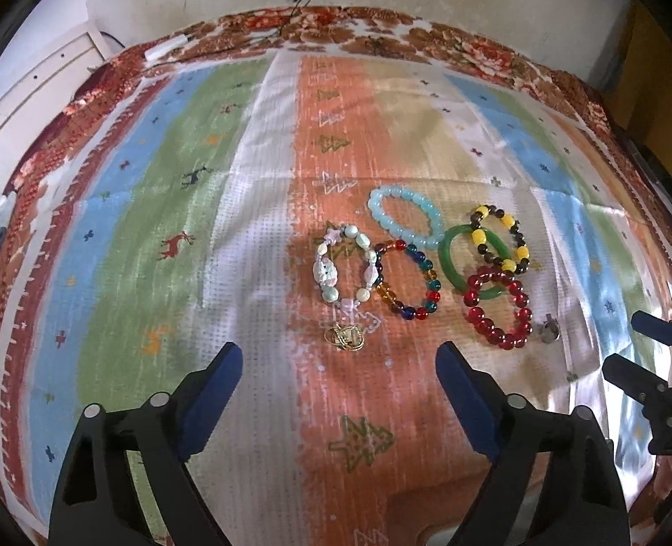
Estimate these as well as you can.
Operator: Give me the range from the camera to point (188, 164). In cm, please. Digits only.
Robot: 25
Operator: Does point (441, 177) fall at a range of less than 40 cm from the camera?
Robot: yes
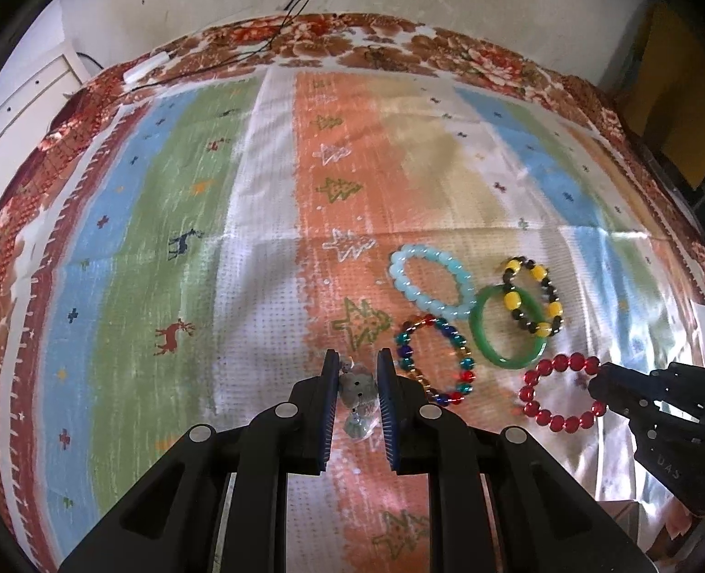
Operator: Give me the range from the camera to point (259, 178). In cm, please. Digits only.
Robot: 26
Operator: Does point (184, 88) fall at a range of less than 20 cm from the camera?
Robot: no
